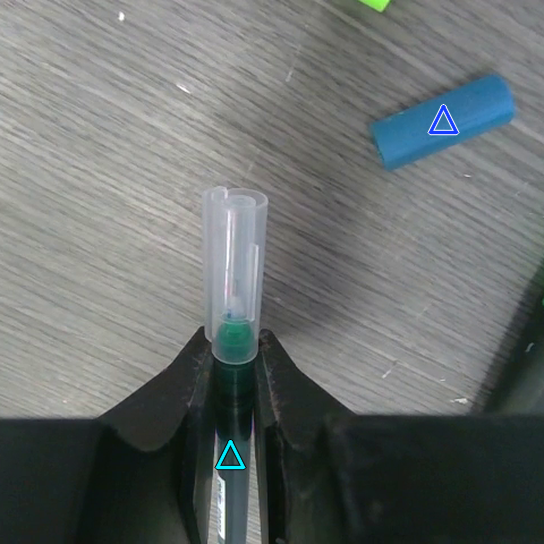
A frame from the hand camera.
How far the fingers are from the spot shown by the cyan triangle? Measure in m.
approx. 0.040 m
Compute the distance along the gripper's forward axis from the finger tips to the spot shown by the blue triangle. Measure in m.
approx. 0.019 m
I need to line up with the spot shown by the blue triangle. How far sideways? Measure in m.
right by 0.050 m
